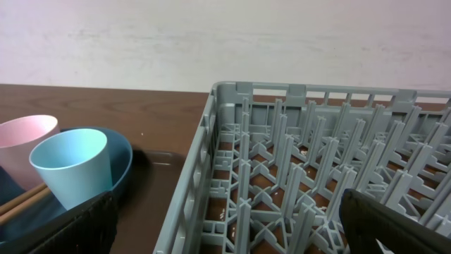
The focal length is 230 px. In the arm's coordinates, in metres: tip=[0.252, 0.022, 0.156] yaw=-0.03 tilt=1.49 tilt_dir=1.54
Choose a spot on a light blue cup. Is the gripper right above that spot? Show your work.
Light blue cup: at (69, 159)
Spot straight below the gripper: below the image
Gap right in the image ≈ -0.195 m
Gap up in the image ≈ 0.161 m
Image right, in the arm's axes = (cos(yaw), sin(yaw)) = (cos(-0.03), sin(-0.03)) = (1.000, -0.030)
Image up, in the arm's axes = (-sin(yaw), cos(yaw)) = (0.030, 1.000)
Move = gap right × image right + gap up × image up = -0.195 × (1.000, -0.030) + 0.161 × (0.030, 1.000) = (-0.190, 0.167) m
Target = tip + move = (0.252, 0.022) + (-0.190, 0.167) = (0.062, 0.189) m
Length of the move = √((-0.190)² + 0.167²) = 0.253 m
Lined up (within 0.02 m)? 0.253 ≥ 0.02, so no
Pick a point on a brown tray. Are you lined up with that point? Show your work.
Brown tray: at (157, 166)
Spot straight below the gripper: below the image
Gap right in the image ≈ -0.107 m
Gap up in the image ≈ 0.219 m
Image right, in the arm's axes = (cos(yaw), sin(yaw)) = (cos(-0.03), sin(-0.03)) = (1.000, -0.030)
Image up, in the arm's axes = (-sin(yaw), cos(yaw)) = (0.030, 1.000)
Move = gap right × image right + gap up × image up = -0.107 × (1.000, -0.030) + 0.219 × (0.030, 1.000) = (-0.100, 0.222) m
Target = tip + move = (0.252, 0.022) + (-0.100, 0.222) = (0.152, 0.244) m
Length of the move = √((-0.100)² + 0.222²) = 0.243 m
Lined up (within 0.02 m)? 0.243 ≥ 0.02, so no
